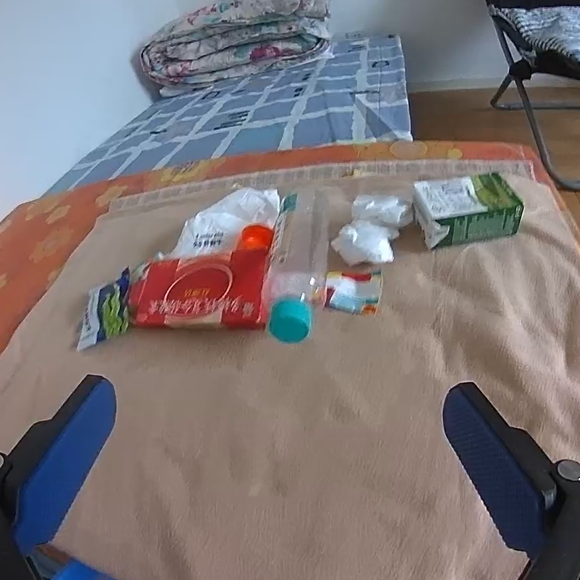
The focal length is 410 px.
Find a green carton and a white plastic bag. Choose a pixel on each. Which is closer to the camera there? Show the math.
Green carton: pixel (475, 206), depth ≈ 36.5 cm
White plastic bag: pixel (213, 230), depth ≈ 45.9 cm
Comparison: 36.5 < 45.9
Closer: green carton
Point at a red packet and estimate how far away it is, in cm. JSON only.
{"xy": [217, 290], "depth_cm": 38.2}
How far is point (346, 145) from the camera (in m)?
0.669
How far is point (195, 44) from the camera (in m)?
1.368
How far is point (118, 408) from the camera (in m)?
0.336
